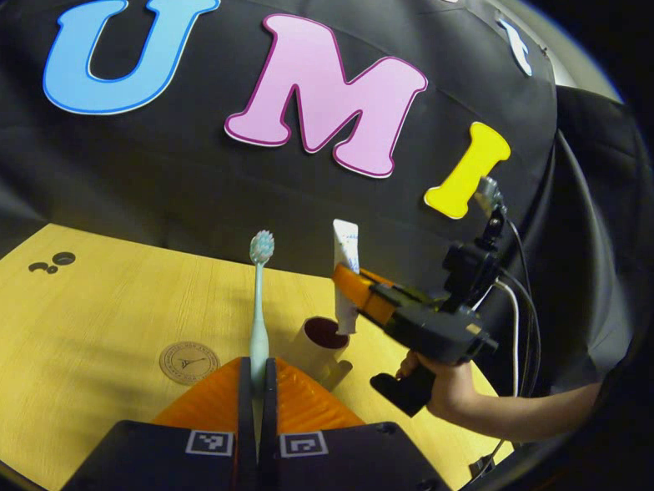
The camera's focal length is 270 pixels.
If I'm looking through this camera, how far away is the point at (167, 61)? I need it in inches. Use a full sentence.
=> The z-distance from the camera to the point at (167, 61) is 11.0 in.
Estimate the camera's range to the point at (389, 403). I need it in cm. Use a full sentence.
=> The camera sees the point at (389, 403) at a depth of 36.8 cm.
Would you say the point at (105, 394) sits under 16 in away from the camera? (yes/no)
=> yes
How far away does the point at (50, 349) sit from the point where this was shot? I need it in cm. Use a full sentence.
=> The point at (50, 349) appears at a camera distance of 18.8 cm.
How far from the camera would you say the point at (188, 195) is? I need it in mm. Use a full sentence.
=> The estimated depth of the point at (188, 195) from the camera is 465 mm.
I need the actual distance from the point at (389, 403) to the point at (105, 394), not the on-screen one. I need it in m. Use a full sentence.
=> The straight-line distance between the point at (389, 403) and the point at (105, 394) is 0.421 m.
